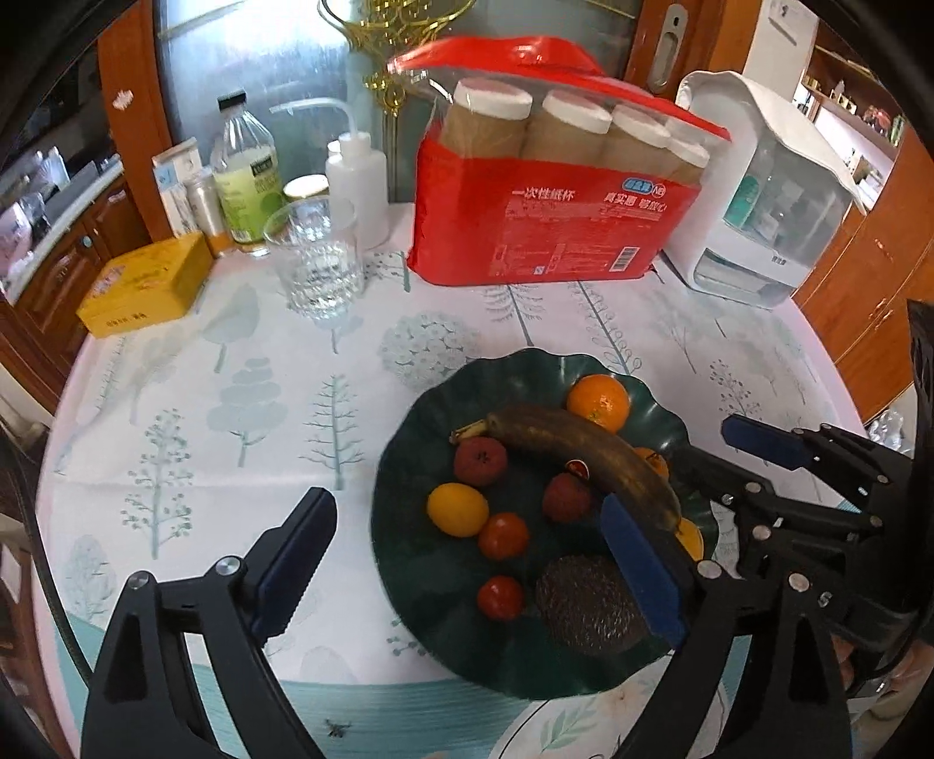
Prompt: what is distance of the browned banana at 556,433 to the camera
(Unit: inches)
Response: around 9 inches

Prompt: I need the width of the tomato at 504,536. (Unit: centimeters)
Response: around 3 centimeters

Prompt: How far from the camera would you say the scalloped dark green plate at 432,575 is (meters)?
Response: around 0.19 meters

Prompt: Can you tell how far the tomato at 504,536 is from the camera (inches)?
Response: around 8 inches

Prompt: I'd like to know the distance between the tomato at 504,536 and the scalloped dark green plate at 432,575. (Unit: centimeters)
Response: around 5 centimeters

